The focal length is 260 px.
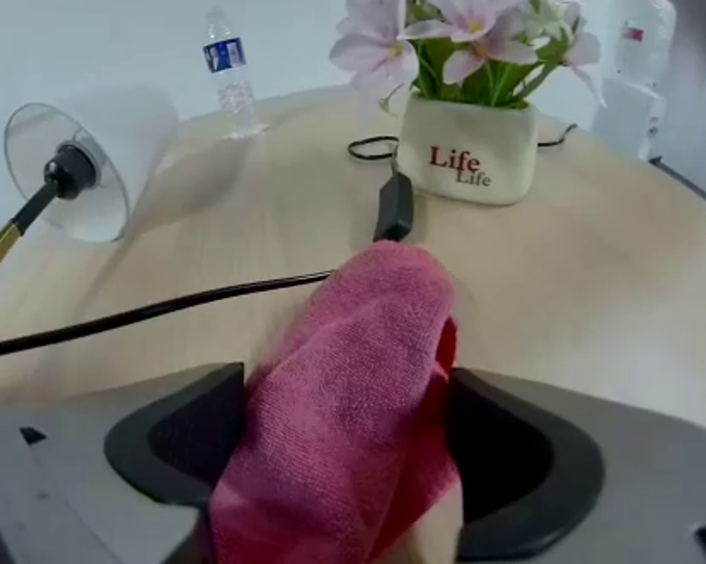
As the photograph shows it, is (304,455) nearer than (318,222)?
Yes

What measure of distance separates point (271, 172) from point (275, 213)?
91mm

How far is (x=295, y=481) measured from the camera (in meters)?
0.066

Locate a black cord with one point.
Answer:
(149, 312)

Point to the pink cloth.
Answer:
(360, 341)

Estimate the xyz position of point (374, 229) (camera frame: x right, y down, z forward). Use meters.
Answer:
(0.017, -0.042, 0.201)

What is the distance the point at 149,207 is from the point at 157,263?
129mm

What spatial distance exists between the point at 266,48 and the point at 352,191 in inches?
28.85

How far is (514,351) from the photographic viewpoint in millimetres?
128

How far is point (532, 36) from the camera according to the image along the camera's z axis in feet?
0.258

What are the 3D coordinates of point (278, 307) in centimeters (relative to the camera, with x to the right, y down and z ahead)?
(-4.7, 1.7, 16.0)

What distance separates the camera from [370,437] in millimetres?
80

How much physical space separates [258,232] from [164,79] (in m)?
0.793

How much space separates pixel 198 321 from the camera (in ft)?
0.511

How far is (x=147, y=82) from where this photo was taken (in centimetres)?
49.9

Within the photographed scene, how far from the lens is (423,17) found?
3.72 inches

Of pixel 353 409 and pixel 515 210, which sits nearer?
pixel 353 409

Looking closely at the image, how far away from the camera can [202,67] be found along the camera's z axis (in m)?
0.534

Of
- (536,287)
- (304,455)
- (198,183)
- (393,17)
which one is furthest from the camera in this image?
(198,183)
